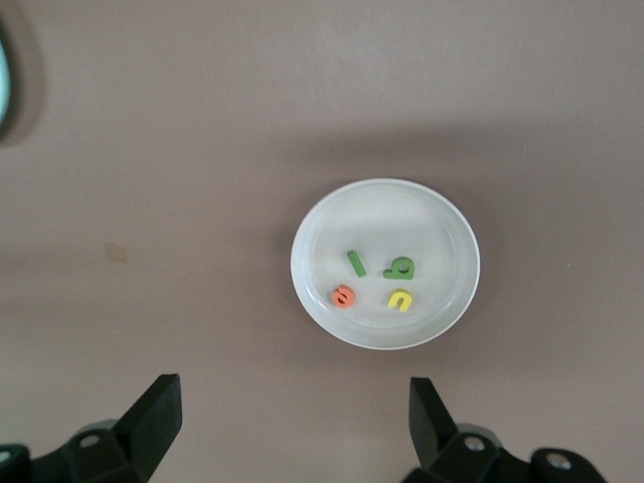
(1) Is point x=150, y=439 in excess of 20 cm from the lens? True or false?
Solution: False.
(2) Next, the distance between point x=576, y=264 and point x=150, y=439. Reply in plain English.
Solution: roughly 43 cm
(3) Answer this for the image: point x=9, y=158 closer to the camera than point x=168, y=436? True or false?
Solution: False.
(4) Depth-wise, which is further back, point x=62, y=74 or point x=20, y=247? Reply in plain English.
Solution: I'd go with point x=20, y=247.
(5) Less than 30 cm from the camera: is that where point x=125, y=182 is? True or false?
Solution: False.
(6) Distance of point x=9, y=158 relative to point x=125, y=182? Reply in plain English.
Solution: roughly 15 cm
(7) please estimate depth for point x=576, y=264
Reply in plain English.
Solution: The depth is 40 cm.
